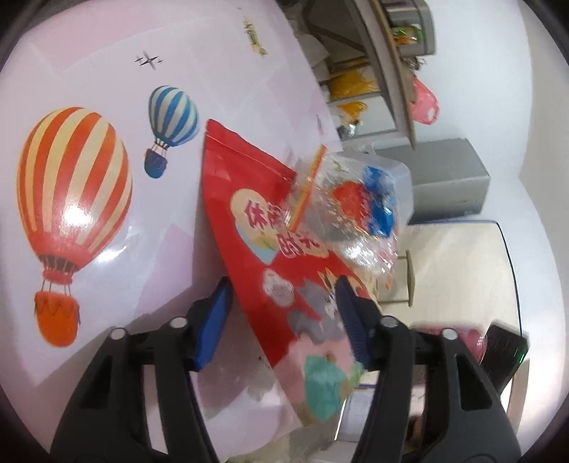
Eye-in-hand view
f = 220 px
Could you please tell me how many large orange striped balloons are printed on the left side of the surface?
One
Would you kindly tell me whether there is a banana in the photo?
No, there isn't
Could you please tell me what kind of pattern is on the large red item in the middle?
A floral pattern
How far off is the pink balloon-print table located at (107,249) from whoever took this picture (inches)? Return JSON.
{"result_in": 2.7}
